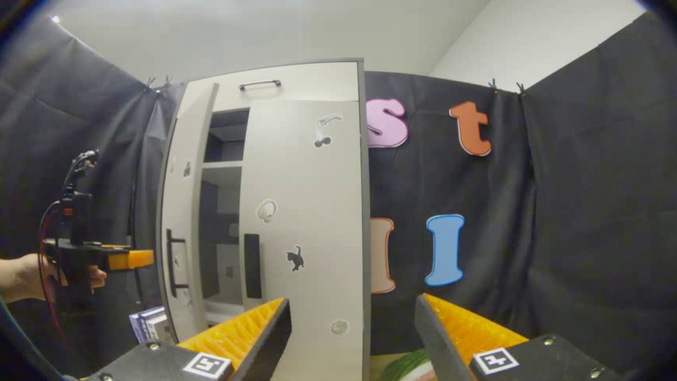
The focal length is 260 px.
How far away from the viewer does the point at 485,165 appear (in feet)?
3.011

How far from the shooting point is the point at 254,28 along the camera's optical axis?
176.5 centimetres

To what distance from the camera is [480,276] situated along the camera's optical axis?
32.44 inches

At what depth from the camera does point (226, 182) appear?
0.764 meters

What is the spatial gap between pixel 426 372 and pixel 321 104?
0.940m

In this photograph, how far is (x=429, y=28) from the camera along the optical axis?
1850mm

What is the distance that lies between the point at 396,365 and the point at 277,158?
2.626ft

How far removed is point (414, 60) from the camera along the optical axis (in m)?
2.388

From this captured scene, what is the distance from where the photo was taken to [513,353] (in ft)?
0.189

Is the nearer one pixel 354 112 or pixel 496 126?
pixel 354 112

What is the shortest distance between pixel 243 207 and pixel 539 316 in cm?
120.3

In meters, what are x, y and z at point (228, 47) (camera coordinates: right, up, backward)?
(-1.127, 1.631, -1.966)

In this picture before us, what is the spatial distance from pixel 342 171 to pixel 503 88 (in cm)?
127.4

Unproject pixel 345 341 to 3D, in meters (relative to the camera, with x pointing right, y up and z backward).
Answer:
(0.012, -0.376, -0.462)

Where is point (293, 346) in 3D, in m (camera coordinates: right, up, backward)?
(-0.106, -0.393, -0.456)

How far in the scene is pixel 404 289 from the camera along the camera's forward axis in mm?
834

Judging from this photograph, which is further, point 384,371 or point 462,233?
point 462,233

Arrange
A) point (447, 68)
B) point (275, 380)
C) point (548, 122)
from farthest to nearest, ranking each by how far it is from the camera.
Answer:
point (447, 68)
point (548, 122)
point (275, 380)

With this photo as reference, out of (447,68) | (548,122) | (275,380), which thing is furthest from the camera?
(447,68)

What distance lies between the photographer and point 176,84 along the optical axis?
37.47 inches

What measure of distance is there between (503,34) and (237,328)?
2.216m

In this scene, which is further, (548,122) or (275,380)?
(548,122)

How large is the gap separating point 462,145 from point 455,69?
5.355ft
